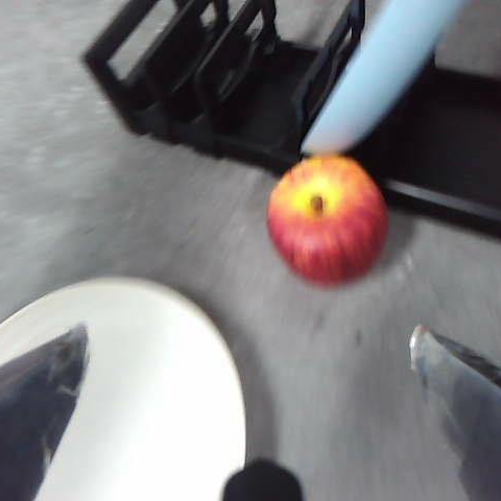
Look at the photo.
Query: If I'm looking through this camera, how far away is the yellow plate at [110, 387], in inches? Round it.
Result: That's 12 in.
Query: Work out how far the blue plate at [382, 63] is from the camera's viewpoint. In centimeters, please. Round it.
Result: The depth is 19 cm.
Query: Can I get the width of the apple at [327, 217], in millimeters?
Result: 64 mm wide.
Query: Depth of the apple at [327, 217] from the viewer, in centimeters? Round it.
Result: I'd say 25 cm.
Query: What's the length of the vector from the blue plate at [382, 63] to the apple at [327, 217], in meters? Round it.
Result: Roughly 0.08 m.
